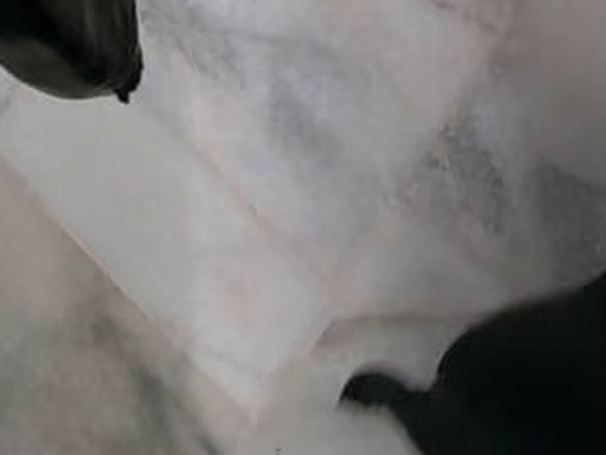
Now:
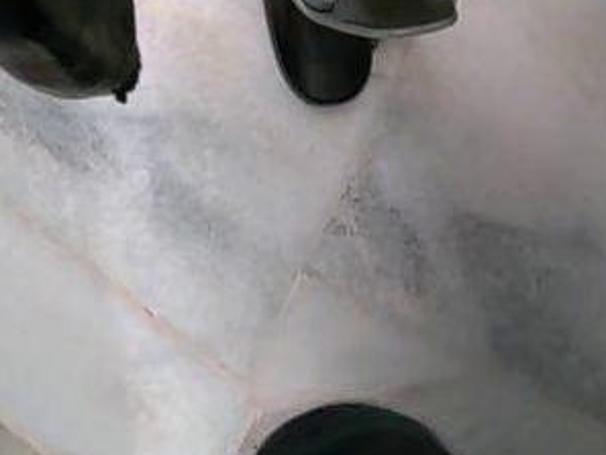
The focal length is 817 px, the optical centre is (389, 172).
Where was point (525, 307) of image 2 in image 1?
[590, 259]
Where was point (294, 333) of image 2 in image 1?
[379, 249]
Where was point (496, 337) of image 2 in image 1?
[559, 282]
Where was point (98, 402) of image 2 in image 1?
[201, 282]
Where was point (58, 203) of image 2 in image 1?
[187, 103]
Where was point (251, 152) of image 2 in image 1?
[363, 81]
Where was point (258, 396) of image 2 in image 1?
[338, 299]
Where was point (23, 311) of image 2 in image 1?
[147, 193]
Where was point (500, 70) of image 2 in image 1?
[604, 37]
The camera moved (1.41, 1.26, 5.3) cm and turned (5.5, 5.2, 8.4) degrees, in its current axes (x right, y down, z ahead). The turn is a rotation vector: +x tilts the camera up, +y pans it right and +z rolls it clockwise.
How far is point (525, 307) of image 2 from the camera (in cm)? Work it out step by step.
Match in image 1: (590, 259)
Lens distortion: small
Without the rotation = (590, 259) rotated by (-5.5, -5.2, -8.4) degrees = (531, 312)
Disparity in x = 531 - 525 = 6 px, too small to triangulate
Estimated depth ≈ 58.1 cm
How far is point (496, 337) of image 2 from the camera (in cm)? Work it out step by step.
Match in image 1: (559, 282)
Lens distortion: small
Without the rotation = (559, 282) rotated by (-5.5, -5.2, -8.4) degrees = (505, 340)
Disparity in x = 505 - 496 = 9 px, too small to triangulate
Estimated depth ≈ 57.8 cm
